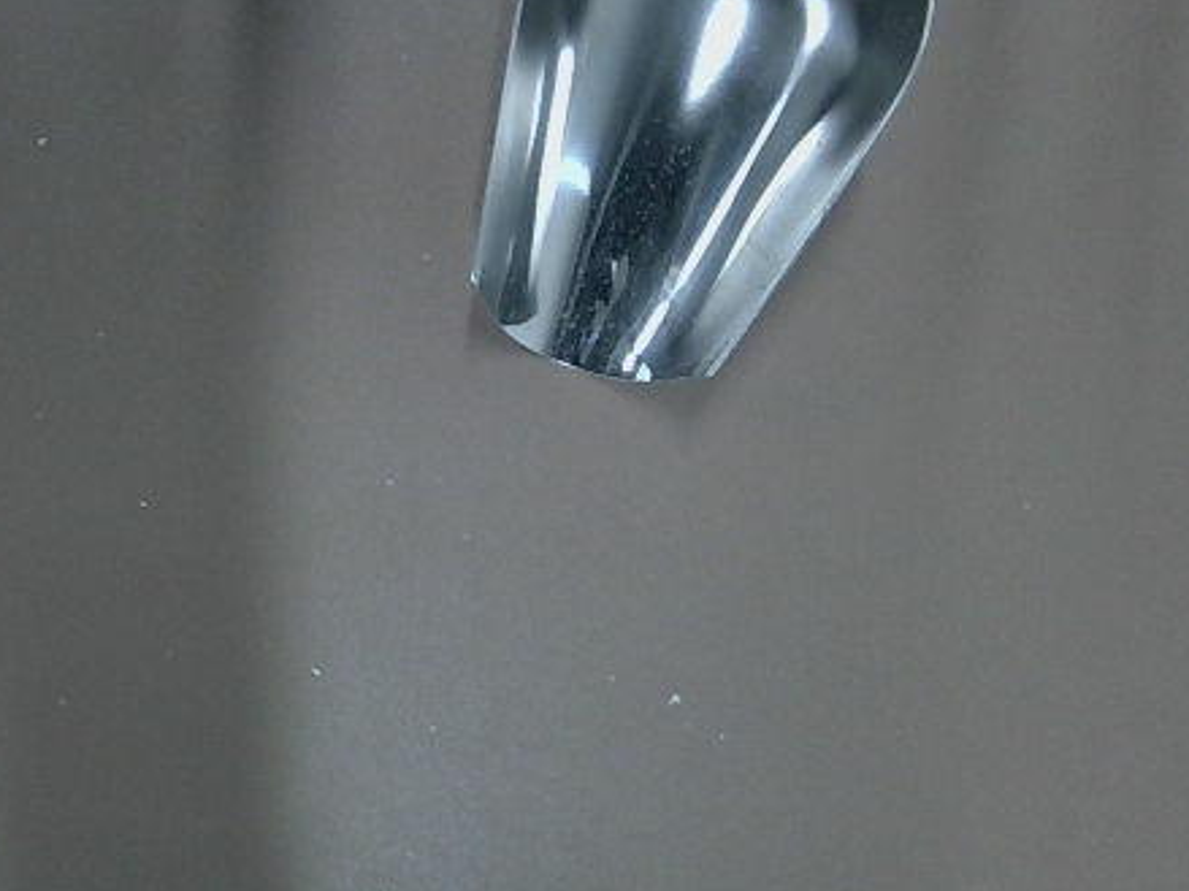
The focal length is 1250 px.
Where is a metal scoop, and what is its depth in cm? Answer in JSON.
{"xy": [721, 28], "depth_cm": 30.7}
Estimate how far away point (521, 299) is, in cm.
33.0
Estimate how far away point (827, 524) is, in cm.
35.1
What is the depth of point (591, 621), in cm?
35.3
